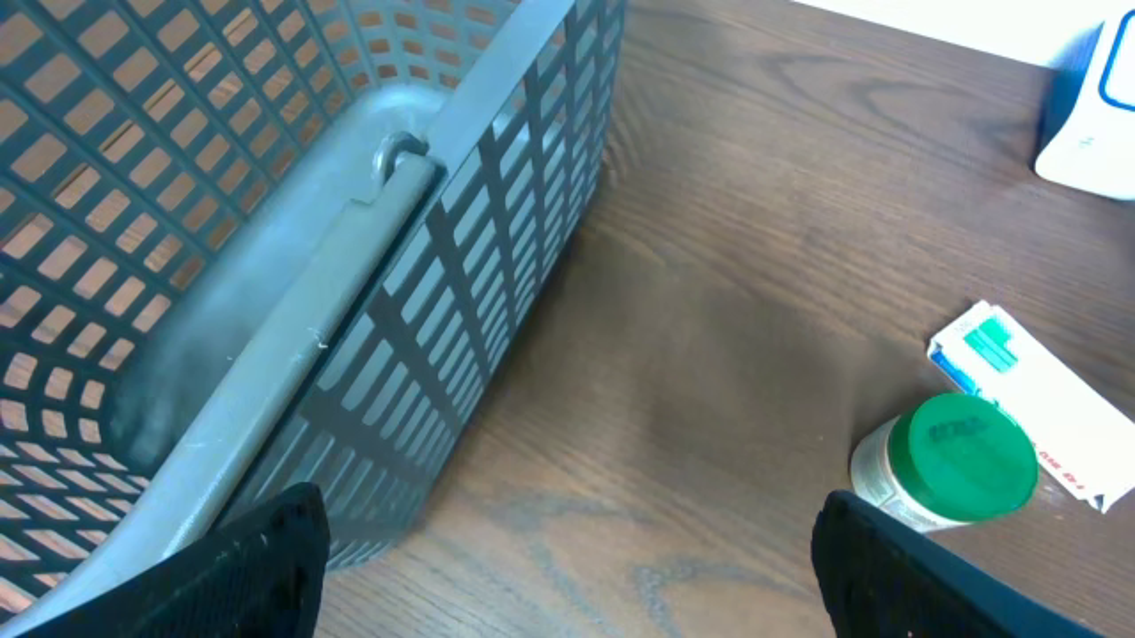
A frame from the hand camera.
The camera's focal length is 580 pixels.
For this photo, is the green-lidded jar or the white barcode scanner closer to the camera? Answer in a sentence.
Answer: Weighing the green-lidded jar against the white barcode scanner for camera distance, the nearer is the green-lidded jar.
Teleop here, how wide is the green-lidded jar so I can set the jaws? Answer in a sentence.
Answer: The green-lidded jar is roughly 6.5 centimeters across.
